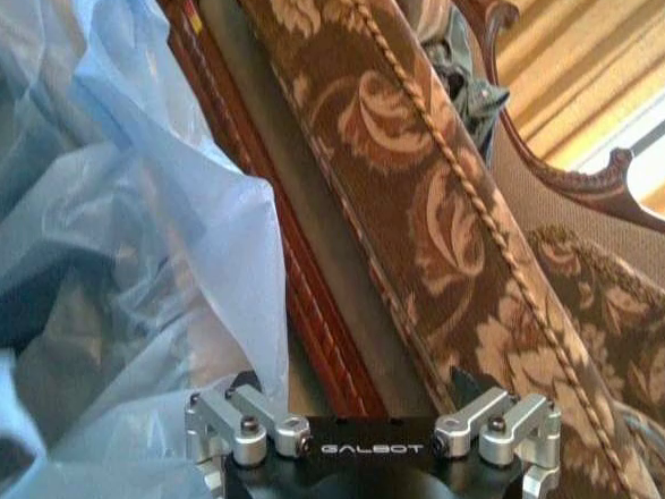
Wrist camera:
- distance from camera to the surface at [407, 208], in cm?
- 55.0 cm
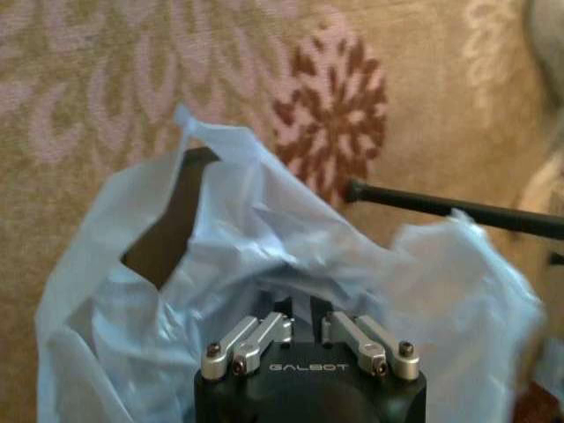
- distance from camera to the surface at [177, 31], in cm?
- 34.4 cm
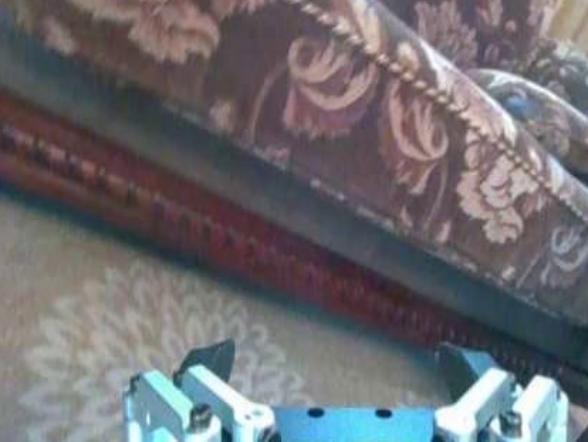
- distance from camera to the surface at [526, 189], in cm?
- 81.1 cm
